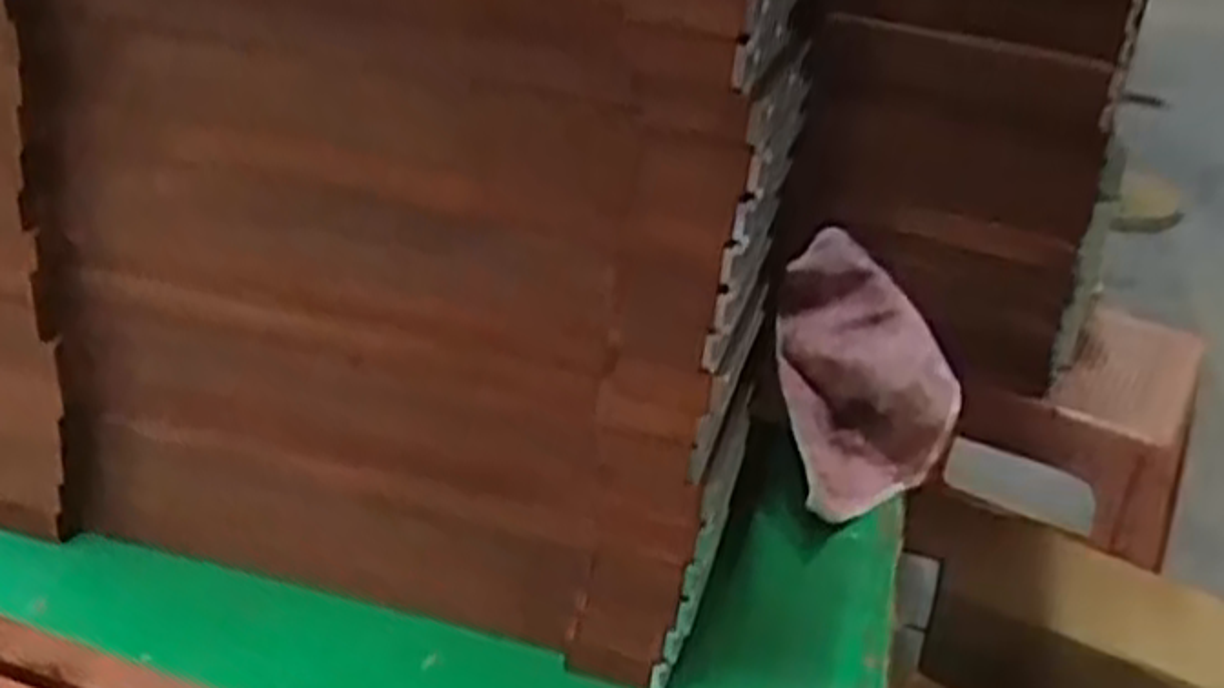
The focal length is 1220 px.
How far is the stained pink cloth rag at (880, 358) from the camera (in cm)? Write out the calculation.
Opposite edges: (827, 227), (889, 499)
True span ~ 14.0 cm
Span in the image = sqrt((889 - 827)**2 + (499 - 227)**2) = 279 px
Depth = focal length * true span / span in the image = 1220 * 14.0 / 279 = 61.2 cm
